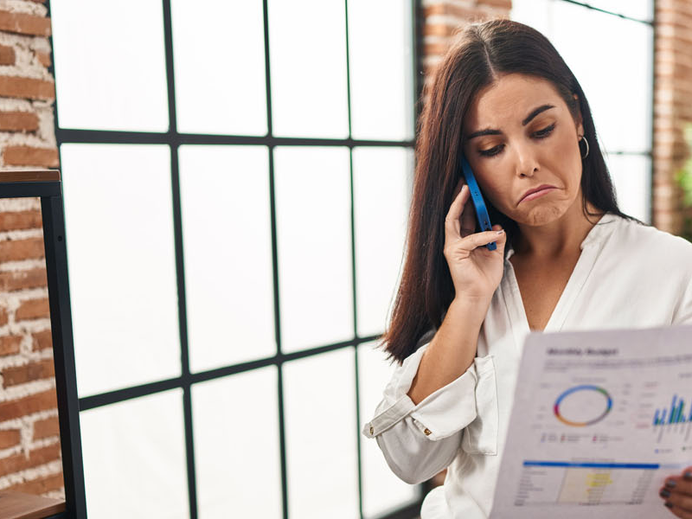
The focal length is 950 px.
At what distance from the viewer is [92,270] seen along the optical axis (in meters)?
2.13

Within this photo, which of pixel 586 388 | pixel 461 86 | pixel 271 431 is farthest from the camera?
pixel 271 431

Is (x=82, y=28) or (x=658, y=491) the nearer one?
(x=658, y=491)

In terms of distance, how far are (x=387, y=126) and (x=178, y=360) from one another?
968 millimetres

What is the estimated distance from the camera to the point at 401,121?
2927 millimetres

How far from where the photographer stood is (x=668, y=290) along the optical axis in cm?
116

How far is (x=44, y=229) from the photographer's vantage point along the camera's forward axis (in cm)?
140

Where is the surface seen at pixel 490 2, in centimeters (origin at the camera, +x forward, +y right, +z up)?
(302, 46, 83)

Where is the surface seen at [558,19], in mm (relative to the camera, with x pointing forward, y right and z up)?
(3510, 798, 913)

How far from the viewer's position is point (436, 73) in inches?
48.1

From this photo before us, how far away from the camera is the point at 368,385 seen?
2898 mm

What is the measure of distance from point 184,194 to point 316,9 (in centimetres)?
66

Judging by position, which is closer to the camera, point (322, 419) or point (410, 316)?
point (410, 316)

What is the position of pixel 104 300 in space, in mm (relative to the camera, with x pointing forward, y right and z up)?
(2163, -497, -87)

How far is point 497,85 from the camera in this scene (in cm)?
115

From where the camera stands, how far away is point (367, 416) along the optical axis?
2946mm

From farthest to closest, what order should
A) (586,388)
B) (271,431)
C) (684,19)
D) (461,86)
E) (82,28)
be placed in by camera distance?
(684,19), (271,431), (82,28), (461,86), (586,388)

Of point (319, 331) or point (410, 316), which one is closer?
point (410, 316)

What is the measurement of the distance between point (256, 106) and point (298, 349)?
66 cm

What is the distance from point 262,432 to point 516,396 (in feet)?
5.66

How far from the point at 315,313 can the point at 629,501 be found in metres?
1.71

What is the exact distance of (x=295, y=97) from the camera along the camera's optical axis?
8.48 ft

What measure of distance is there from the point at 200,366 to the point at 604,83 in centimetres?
216
